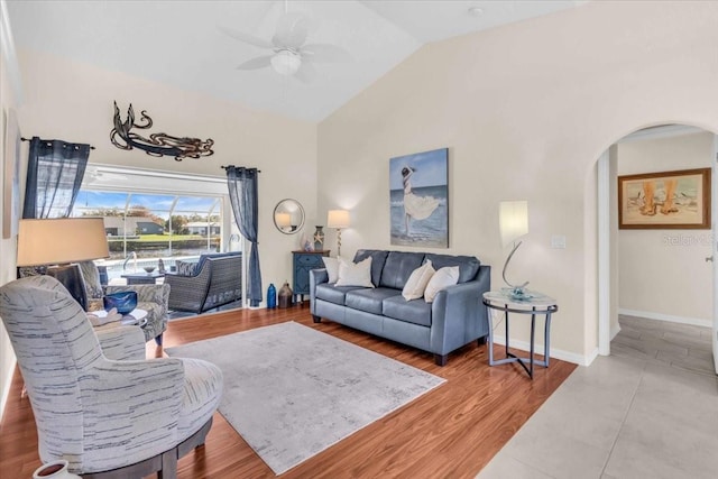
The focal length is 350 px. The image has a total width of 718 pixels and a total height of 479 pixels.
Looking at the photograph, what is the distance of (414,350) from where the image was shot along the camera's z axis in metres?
3.68

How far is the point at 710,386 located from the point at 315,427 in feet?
10.3

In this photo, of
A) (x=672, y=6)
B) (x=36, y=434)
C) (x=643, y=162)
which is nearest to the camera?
(x=36, y=434)

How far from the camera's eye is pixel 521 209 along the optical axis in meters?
3.30

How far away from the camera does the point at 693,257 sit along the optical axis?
4.50m

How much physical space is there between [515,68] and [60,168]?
488cm

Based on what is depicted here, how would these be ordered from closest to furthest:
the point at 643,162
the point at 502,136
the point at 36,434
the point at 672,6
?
the point at 36,434
the point at 672,6
the point at 502,136
the point at 643,162

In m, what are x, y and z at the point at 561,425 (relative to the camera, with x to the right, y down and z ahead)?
(1.33, 1.22, 2.31)

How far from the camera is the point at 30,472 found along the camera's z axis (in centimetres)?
186

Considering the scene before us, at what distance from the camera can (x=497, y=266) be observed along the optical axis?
3914mm

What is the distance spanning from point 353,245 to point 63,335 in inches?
171

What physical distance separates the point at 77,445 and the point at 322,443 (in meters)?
1.20

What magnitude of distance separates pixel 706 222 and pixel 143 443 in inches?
241

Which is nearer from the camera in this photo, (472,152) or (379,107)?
(472,152)

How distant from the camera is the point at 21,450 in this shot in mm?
2055

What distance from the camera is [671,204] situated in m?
4.64

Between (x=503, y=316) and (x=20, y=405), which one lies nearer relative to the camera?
(x=20, y=405)

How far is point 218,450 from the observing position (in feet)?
6.77

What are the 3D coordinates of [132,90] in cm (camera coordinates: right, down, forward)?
(-270, -178, 419)

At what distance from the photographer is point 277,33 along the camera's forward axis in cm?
263

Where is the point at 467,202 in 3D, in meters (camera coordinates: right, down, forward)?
(1.28, -0.44, 4.15)

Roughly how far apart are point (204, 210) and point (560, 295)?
23.7ft

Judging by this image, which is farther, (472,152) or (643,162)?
(643,162)
